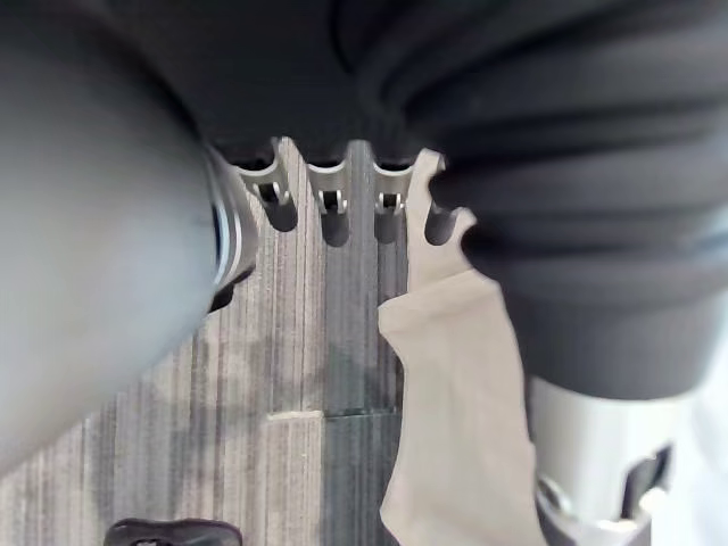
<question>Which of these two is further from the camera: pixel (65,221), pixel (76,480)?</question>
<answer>pixel (76,480)</answer>
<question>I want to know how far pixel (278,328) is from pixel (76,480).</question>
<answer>around 328 mm</answer>
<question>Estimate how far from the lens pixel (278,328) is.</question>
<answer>around 573 mm</answer>
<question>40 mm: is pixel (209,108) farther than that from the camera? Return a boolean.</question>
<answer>true</answer>
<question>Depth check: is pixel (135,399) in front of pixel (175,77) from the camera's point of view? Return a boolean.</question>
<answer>false</answer>
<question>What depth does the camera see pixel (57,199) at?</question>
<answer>around 65 mm</answer>
